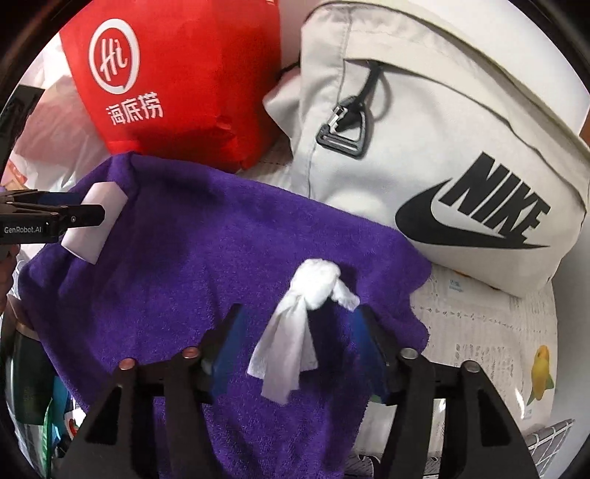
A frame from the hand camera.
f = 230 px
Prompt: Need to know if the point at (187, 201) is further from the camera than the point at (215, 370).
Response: Yes

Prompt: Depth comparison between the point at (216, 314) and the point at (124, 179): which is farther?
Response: The point at (124, 179) lies farther out.

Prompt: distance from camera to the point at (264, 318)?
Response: Somewhere near 14.1 cm.

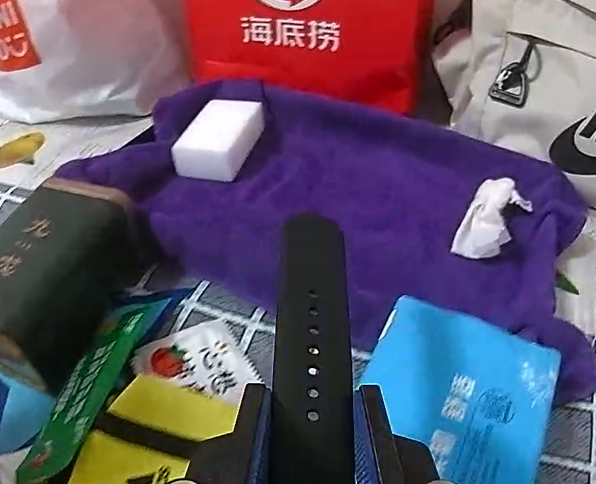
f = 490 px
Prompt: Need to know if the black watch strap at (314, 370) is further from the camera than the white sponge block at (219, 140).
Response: No

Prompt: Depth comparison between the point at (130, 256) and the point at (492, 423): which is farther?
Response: The point at (130, 256) lies farther out.

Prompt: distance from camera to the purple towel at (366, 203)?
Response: Somewhere near 37.0 cm.

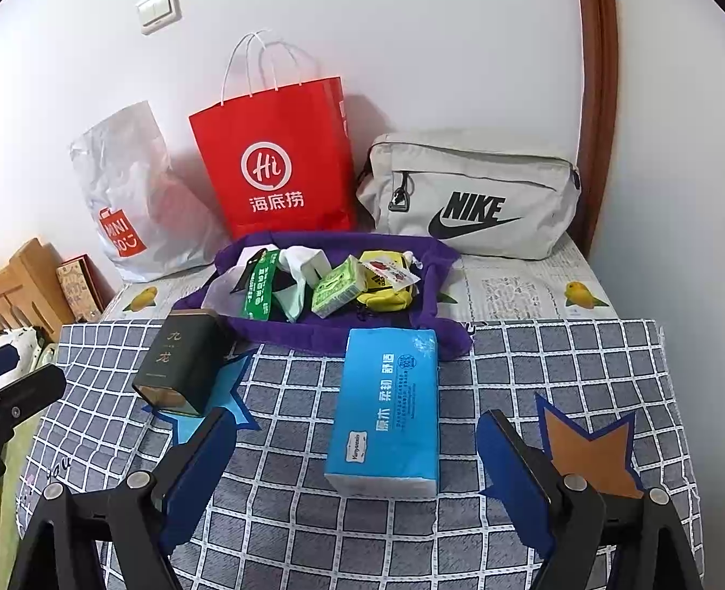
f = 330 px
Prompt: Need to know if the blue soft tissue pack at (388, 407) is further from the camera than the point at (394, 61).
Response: No

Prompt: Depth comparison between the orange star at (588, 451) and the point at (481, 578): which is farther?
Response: The orange star at (588, 451) lies farther out.

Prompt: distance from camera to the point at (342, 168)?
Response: Somewhere near 50.5 cm.

